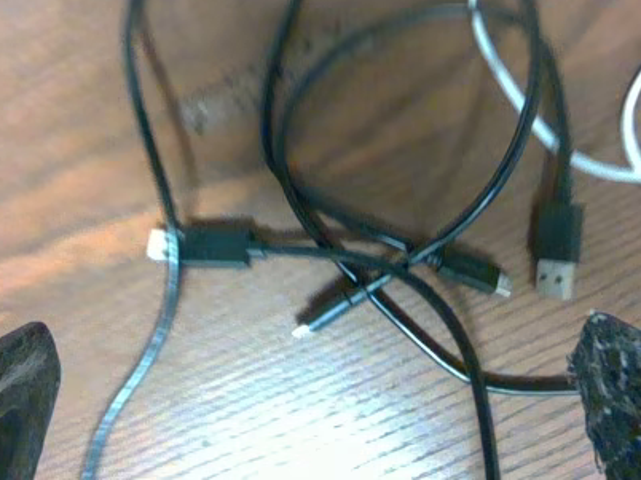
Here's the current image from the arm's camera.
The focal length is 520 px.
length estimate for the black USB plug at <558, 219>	3.3 centimetres
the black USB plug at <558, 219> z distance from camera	18.0 centimetres
